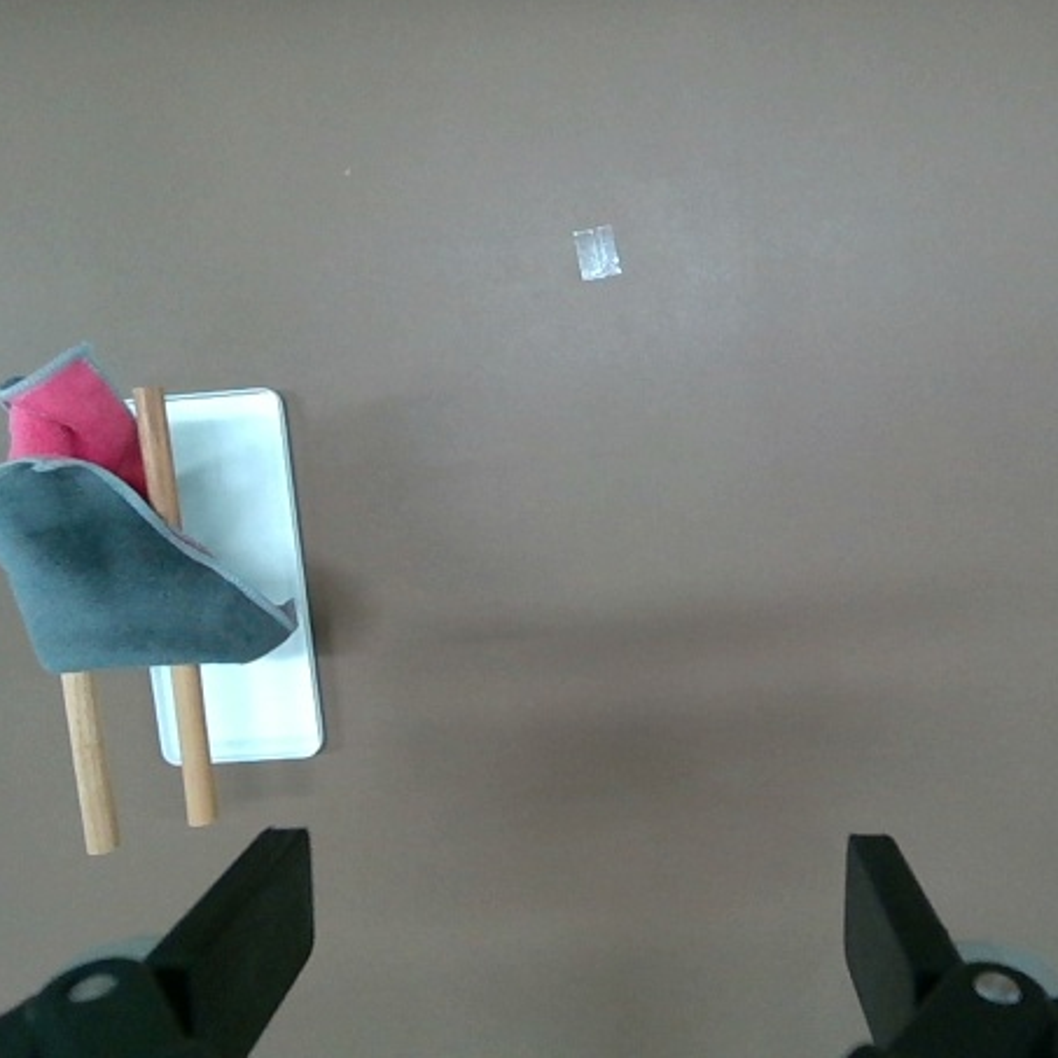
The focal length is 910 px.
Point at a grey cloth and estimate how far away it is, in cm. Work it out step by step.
Location: (115, 592)
Edge pixels: (51, 668), (160, 522)
Size in pixels = sqrt((160 - 51)^2 + (668 - 522)^2) = 182 px
Actual size ≈ 8.8 cm
Distance from the camera = focal length * actual size / size in pixels = 910 * 8.8 / 182 = 44.0 cm
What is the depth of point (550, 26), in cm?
54.8
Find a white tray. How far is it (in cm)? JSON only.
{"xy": [230, 449], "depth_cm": 57.5}
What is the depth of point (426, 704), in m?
0.594
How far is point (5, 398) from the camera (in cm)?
42.6
